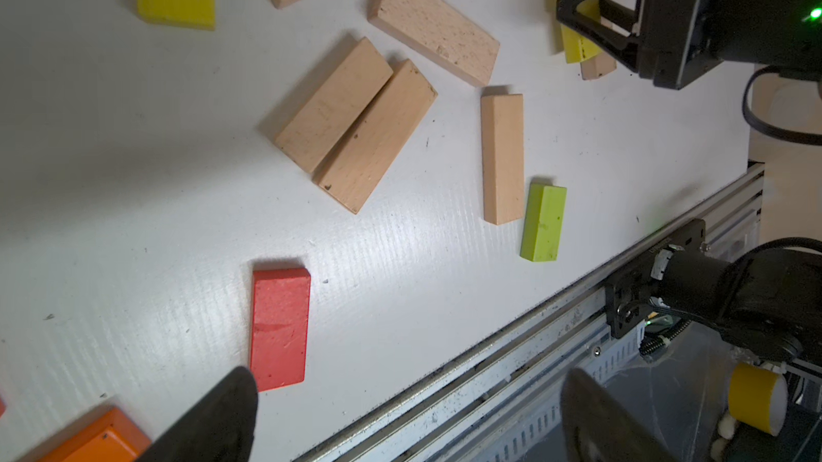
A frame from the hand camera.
<question>Is the separation between the red plank @ column 282, row 287 and the tool tip below 4.5 centimetres?</question>
<answer>no</answer>
<question>How much lateral travel brings the tool tip in line with the lime green block @ column 547, row 197?</question>
<answer>From here, 11.2 centimetres right.</answer>
<question>After going 30 centimetres forward, am I still short of the lime green block @ column 547, row 197?</question>
<answer>no</answer>
